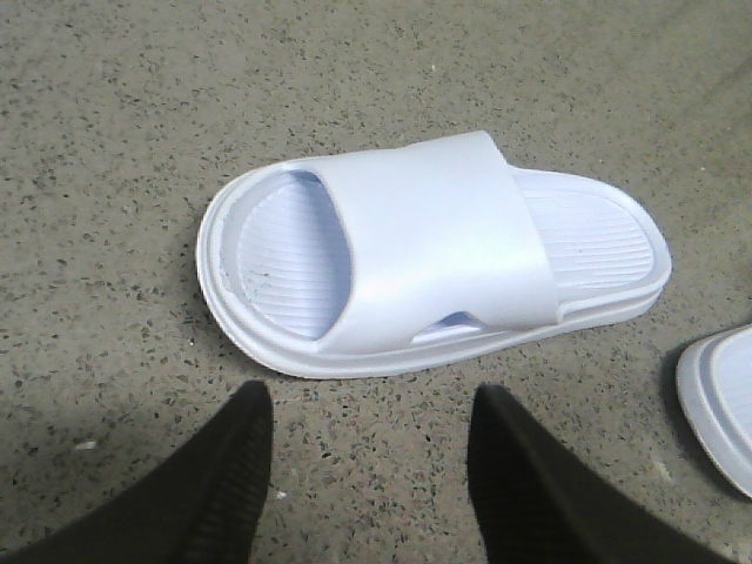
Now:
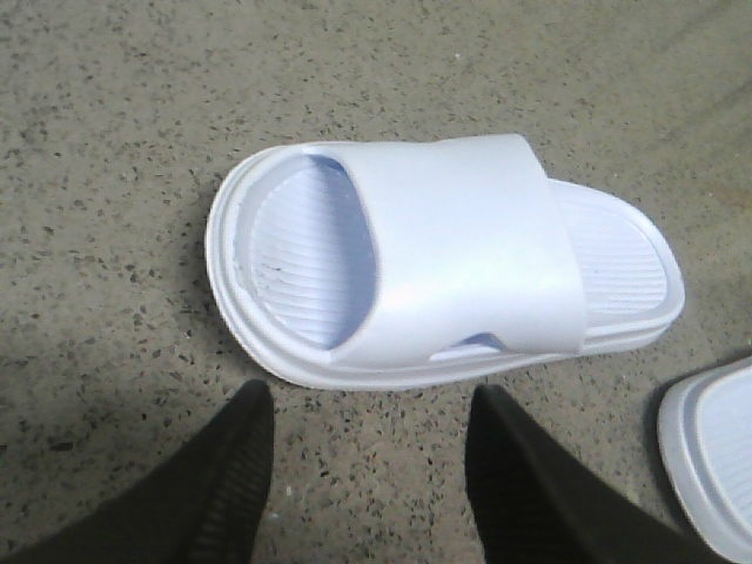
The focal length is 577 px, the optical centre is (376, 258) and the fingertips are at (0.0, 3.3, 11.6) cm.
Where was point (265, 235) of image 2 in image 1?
[251, 246]
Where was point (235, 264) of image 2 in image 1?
[222, 272]
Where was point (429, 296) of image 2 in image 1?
[402, 283]
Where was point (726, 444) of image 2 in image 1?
[743, 396]
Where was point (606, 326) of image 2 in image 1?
[592, 299]
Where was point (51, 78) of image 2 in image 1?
[56, 130]
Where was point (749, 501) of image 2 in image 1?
out of view
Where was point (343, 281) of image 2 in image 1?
[329, 281]
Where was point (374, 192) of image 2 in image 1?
[346, 197]
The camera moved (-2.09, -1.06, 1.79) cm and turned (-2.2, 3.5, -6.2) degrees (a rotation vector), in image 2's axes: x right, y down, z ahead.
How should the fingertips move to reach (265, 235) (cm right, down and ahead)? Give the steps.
Match in image 1: (251, 246)
Lens distortion: small
With the camera's turn undone = (251, 246) rotated by (2.2, -3.5, 6.2) degrees = (217, 208)
Disparity in x = 217 - 265 = -48 px
Pixels from centre = 217 - 376 = -159 px
Depth = (focal length * move right - pixels from centre * move ahead) / disparity = (577 * (-2.09) - (-159) * 1.79) / (-48) = (-1205.93 - (-284.61)) / (-48) = -921.32 / (-48) = 19.2 cm
Right of the camera = (x - centre x) * depth / focal length = (265 - 376) * 19.2 / 577 = -3.7 cm
Down from the camera = (y - centre y) * depth / focal length = (235 - 258) * 19.2 / 577 = -0.8 cm
From the fingertips = (right, down, depth) - fingertips = (-3.7, -0.8, 19.2) - (0.0, 3.3, 11.6) = (-3.7, -4.1, 7.6) cm
Between the fingers? no
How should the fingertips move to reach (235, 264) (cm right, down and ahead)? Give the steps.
Match in image 1: (222, 272)
Lens distortion: small
With the camera's turn undone = (222, 272) rotated by (2.2, -3.5, 6.2) degrees = (184, 231)
Disparity in x = 184 - 235 = -51 px
Pixels from centre = 184 - 376 = -192 px
Depth = (focal length * move right - pixels from centre * move ahead) / disparity = (577 * (-2.09) - (-192) * 1.79) / (-51) = (-1205.93 - (-343.68)) / (-51) = -862.25 / (-51) = 16.9 cm
Right of the camera = (x - centre x) * depth / focal length = (235 - 376) * 16.9 / 577 = -4.1 cm
Down from the camera = (y - centre y) * depth / focal length = (264 - 258) * 16.9 / 577 = 0.2 cm
From the fingertips = (right, down, depth) - fingertips = (-4.1, 0.2, 16.9) - (0.0, 3.3, 11.6) = (-4.1, -3.1, 5.3) cm
Between the fingers? no
